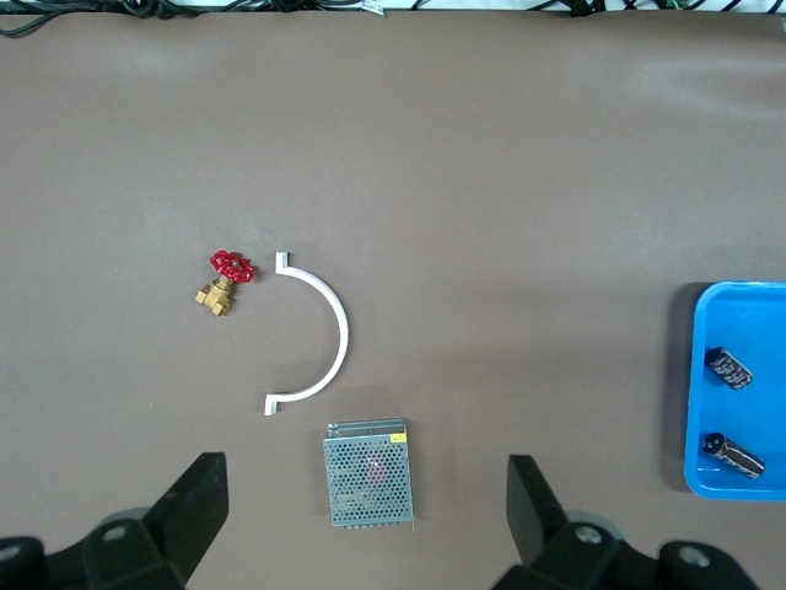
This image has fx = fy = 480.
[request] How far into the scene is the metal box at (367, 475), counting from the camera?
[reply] Approx. 22.4 inches
